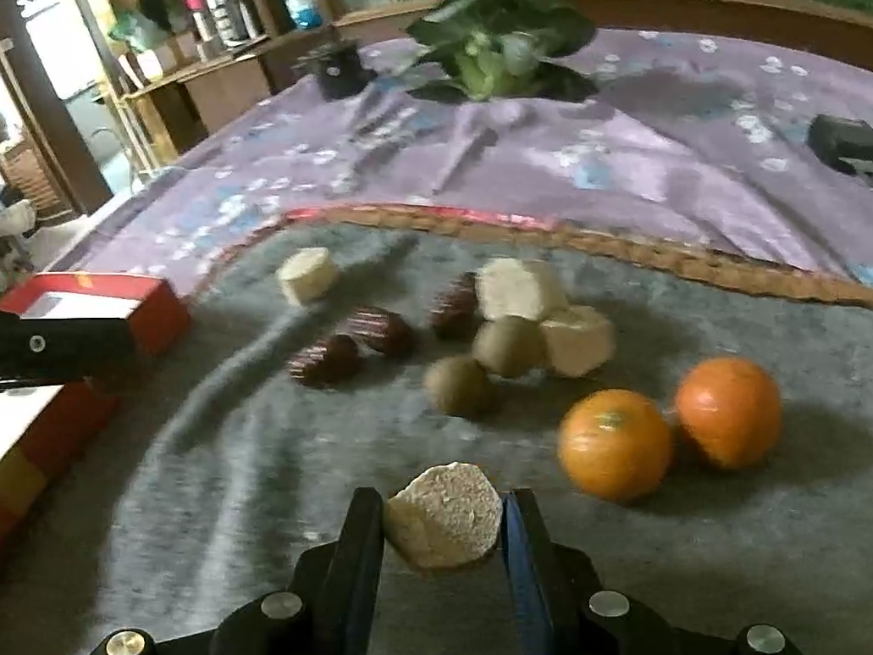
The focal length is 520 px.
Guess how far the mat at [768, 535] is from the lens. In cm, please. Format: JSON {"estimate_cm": 12.9}
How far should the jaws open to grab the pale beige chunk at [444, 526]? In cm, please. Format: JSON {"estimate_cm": 2.7}
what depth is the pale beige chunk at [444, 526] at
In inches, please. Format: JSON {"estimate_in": 4.6}
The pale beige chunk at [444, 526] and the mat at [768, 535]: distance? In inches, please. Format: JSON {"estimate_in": 3.9}
